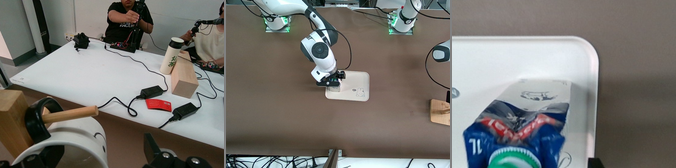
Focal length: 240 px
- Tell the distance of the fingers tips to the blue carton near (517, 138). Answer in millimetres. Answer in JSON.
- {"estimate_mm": 44}
